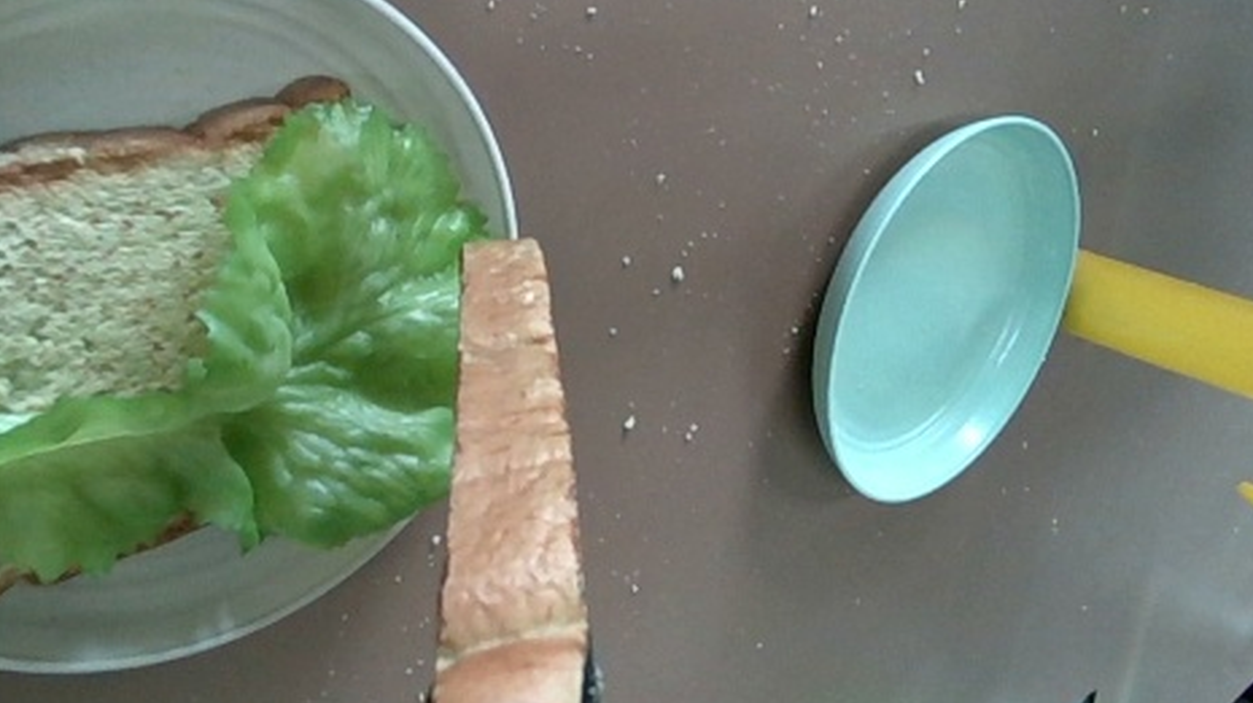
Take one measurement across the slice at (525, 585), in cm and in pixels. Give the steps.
True size ≈ 1.8 cm
Edges: (446, 580), (580, 590)
Apparent size = √((580 − 446)² + (590 − 580)²) = 134 px
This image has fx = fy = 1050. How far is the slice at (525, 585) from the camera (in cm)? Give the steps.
Distance = focal length × true size / apparent size = 1050 × 1.8 / 134 = 14.1 cm
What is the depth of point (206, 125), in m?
0.27
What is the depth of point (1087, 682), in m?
0.92
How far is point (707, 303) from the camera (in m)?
0.43
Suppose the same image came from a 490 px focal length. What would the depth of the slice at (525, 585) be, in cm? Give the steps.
Distance = focal length × true size / apparent size = 490 × 1.8 / 134 = 6.6 cm
